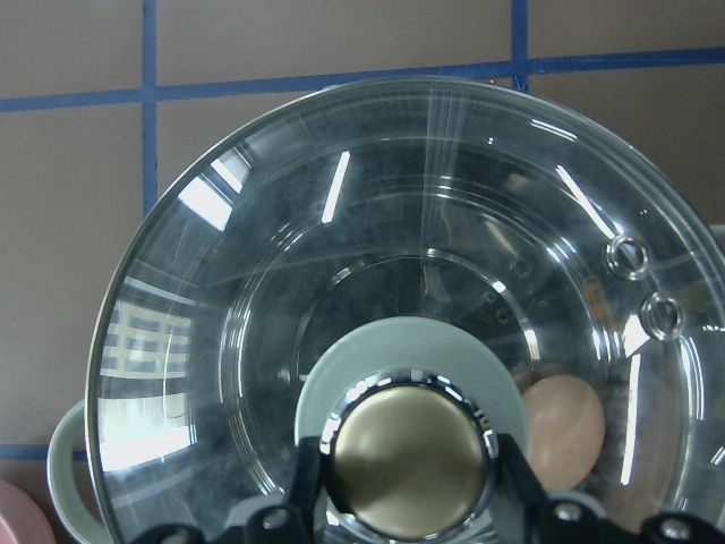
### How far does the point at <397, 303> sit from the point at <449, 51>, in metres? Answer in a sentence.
The estimated distance from the point at <397, 303> to the point at <449, 51> is 0.166 metres.

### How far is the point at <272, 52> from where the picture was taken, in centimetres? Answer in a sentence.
The camera is separated from the point at <272, 52> by 34.2 centimetres.

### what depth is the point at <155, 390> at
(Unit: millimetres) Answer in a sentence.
Relative to the camera, the point at <155, 390> sits at a depth of 223 millimetres.

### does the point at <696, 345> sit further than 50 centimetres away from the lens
no

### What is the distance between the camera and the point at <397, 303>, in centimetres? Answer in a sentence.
Relative to the camera, the point at <397, 303> sits at a depth of 28.2 centimetres.

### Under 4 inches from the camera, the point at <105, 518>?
no

